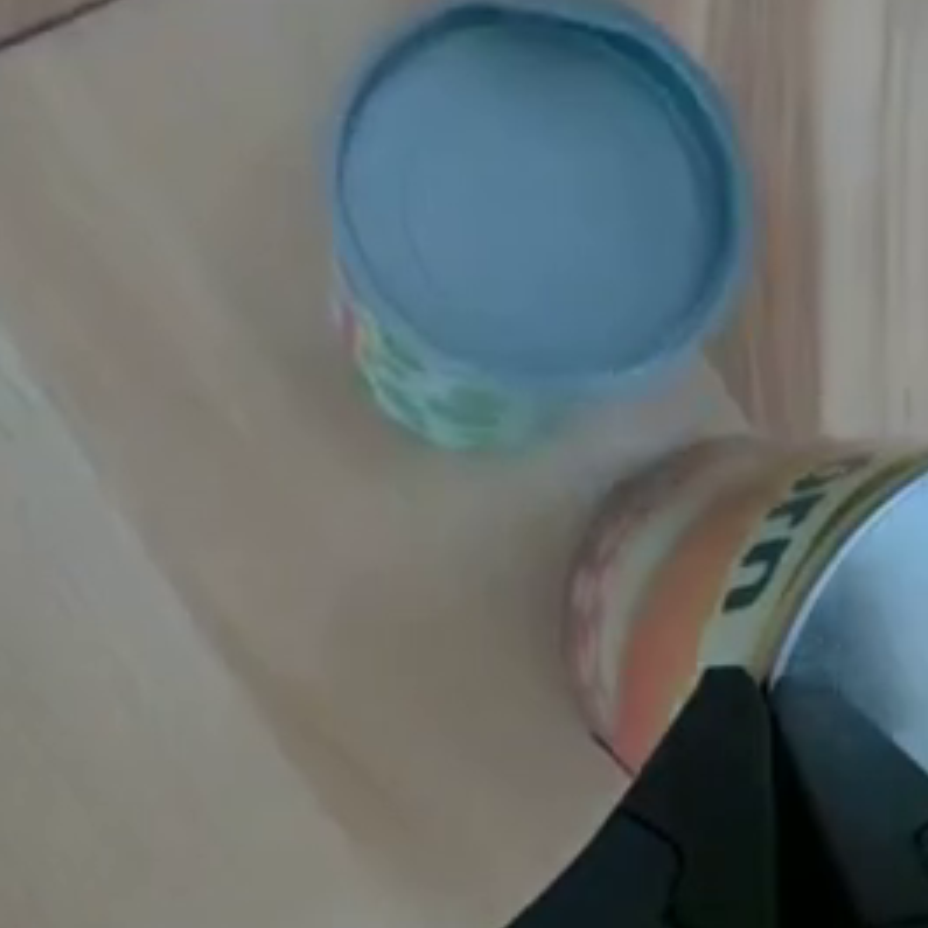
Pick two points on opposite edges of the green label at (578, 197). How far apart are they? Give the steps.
Physical size ≈ 6.2 cm
Opposite edges: (335, 250), (739, 162)
Apparent size = sqrt((739 - 335)^2 + (250 - 162)^2) = 413 px
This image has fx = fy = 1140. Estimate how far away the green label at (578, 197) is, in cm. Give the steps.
Depth = focal length * physical size / apparent size = 1140 * 6.2 / 413 = 17.1 cm
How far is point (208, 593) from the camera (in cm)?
21.2
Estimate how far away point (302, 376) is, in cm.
21.9
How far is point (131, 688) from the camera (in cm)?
20.8
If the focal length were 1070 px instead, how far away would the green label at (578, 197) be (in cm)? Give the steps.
Depth = focal length * physical size / apparent size = 1070 * 6.2 / 413 = 16.1 cm
